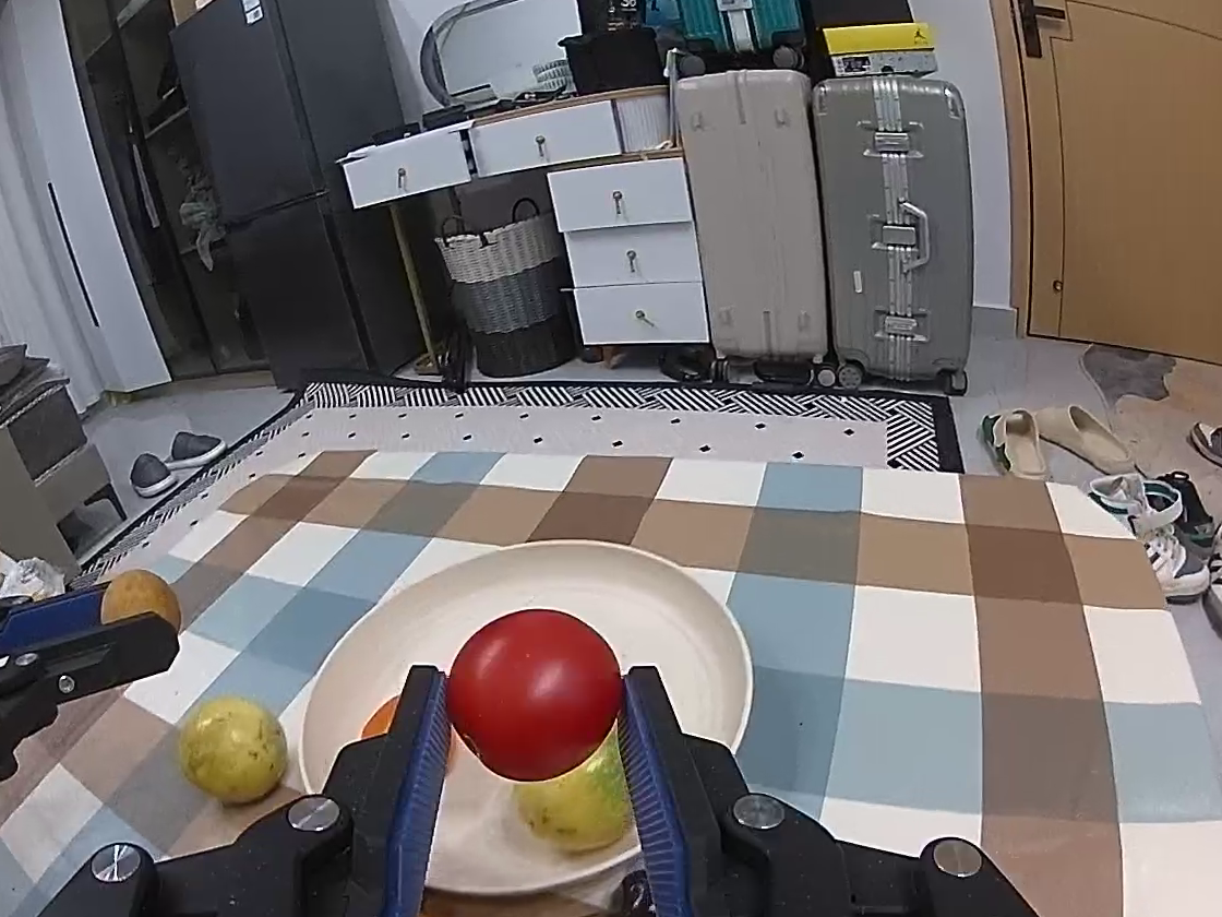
Thinking about their actual sizes, which is smaller, the red tomato at (532, 694) or the green-yellow fruit at (229, 743)? Answer: the red tomato
Moving the white plate at (642, 600) so it sits at the red tomato at (532, 694): farther from the camera, or closer to the camera? Answer: closer
Which way, closer to the camera or farther from it, must the red tomato at (532, 694) be carried to arrive at the green-yellow fruit at (229, 743)? Answer: farther
What horizontal direction, left or right, takes the green-yellow fruit at (229, 743) to the white plate at (642, 600) in this picture? Answer: right
Given the green-yellow fruit at (229, 743), is the white plate at (642, 600) down or up from it in the picture? Answer: up
So in this shot, is the green-yellow fruit at (229, 743) right or left of the red tomato at (532, 694)? Answer: left
